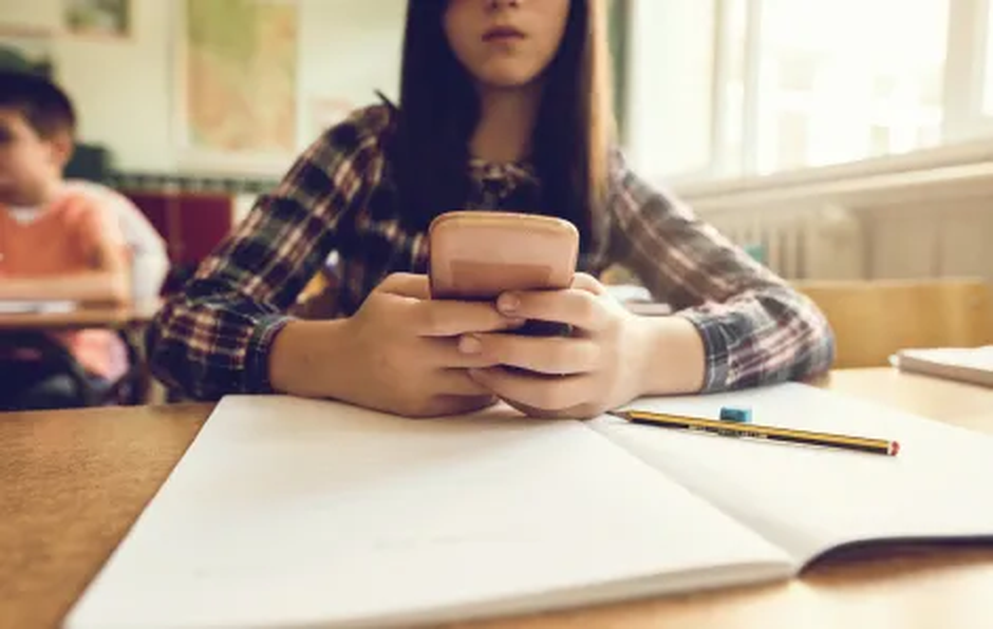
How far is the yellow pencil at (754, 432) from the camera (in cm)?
44.8
